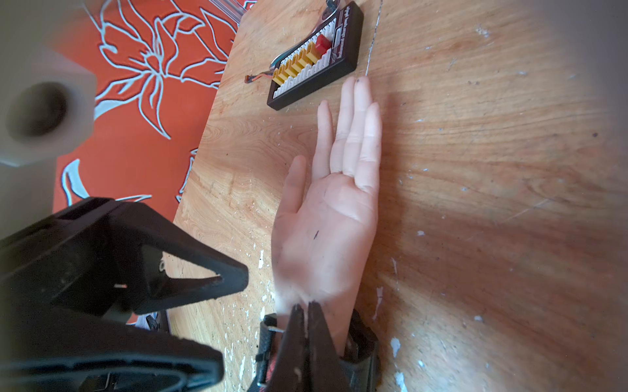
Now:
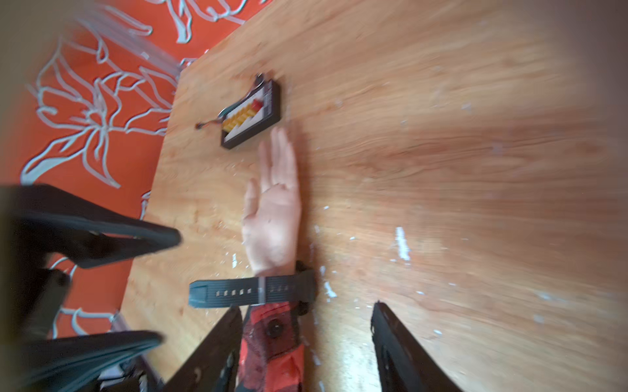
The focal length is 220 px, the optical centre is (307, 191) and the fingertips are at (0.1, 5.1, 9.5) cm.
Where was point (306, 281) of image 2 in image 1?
[367, 376]
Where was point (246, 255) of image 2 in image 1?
[271, 269]
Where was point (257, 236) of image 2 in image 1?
[292, 255]
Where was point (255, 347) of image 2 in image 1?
out of view
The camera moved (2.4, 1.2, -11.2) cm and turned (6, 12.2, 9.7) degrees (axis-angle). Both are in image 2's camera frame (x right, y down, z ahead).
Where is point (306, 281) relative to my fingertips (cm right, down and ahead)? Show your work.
Same point in image 1: (367, 376)
Lens distortion: small
With the camera's turn undone = (367, 376) rotated by (-6, -12.2, -9.7) degrees = (355, 398)
Disparity in y = 398 - 281 = 117 px
Pixels from centre = 398 - 191 = 207 px
Depth = (focal length * move down - pixels from centre * move ahead) / disparity = (220 * 1.2 - 207 * (-11.2)) / 117 = (264 - (-2318.4)) / 117 = 2582.4 / 117 = 22.1 cm
Right of the camera: about -0.1 cm
Down from the camera: about 8.5 cm
From the fingertips = (right, down, depth) - fingertips = (-0.1, 8.5, 22.1) - (0.1, 5.1, 9.5) = (-0.2, 3.4, 12.6) cm
Between the fingers? no
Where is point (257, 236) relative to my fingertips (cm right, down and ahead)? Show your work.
Same point in image 1: (292, 255)
Lens distortion: small
With the camera's turn undone = (292, 255) rotated by (-6, -12.2, -9.7) degrees = (256, 289)
Disparity in y = 289 - 236 = 53 px
Pixels from centre = 289 - 191 = 98 px
Depth = (focal length * move down - pixels from centre * move ahead) / disparity = (220 * 1.2 - 98 * (-11.2)) / 53 = (264 - (-1097.6)) / 53 = 1361.6 / 53 = 25.7 cm
Right of the camera: about -5.8 cm
Down from the camera: about 4.9 cm
From the fingertips = (right, down, depth) - fingertips = (-5.8, 4.9, 25.7) - (0.1, 5.1, 9.5) = (-5.9, -0.2, 16.2) cm
Between the fingers? no
